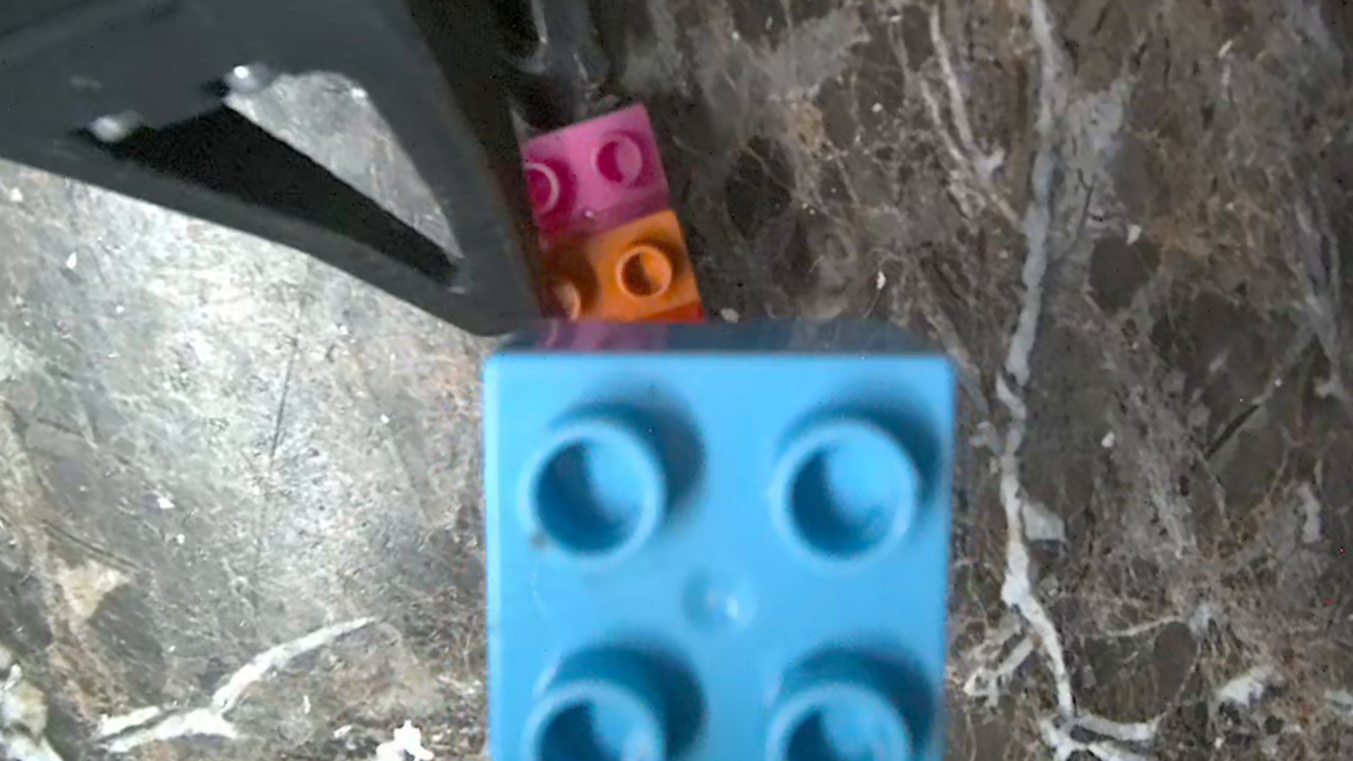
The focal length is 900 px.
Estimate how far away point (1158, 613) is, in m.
0.227
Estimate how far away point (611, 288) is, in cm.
16.3
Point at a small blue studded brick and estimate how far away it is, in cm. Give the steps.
Position in the image: (713, 466)
Edge pixels: (488, 578), (946, 578)
Size in the image = 946 - 488 = 458 px
Real size ~ 3.5 cm
Distance from the camera = focal length * real size / size in the image = 900 * 3.5 / 458 = 6.9 cm
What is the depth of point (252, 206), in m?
0.121
